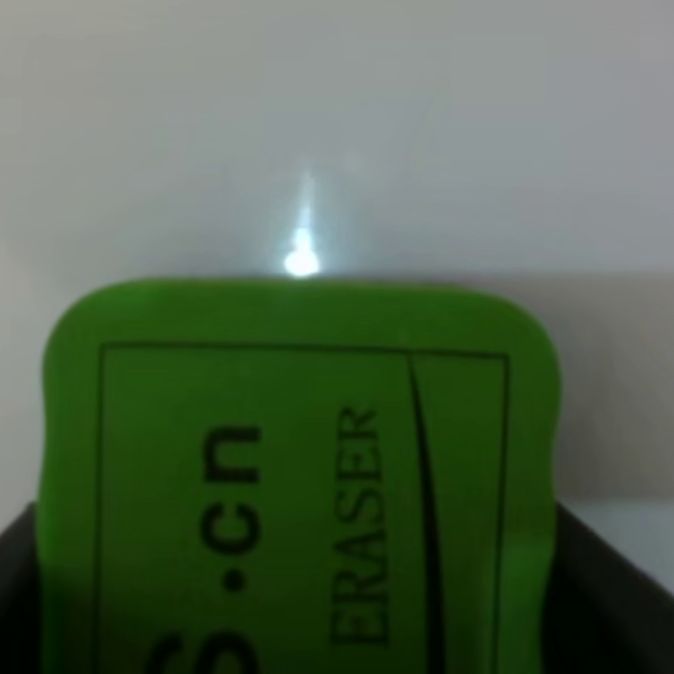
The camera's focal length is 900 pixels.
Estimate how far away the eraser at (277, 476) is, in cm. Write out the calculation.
Real size ≈ 5.4 cm
Endpoints: (42, 476), (552, 476)
Size in pixels = 552 - 42 = 510 px
Depth = focal length × real size / size in pixels = 900 × 5.4 / 510 = 9.5 cm
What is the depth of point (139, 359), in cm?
9.5
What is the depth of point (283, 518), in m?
0.095
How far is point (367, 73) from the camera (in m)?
0.125
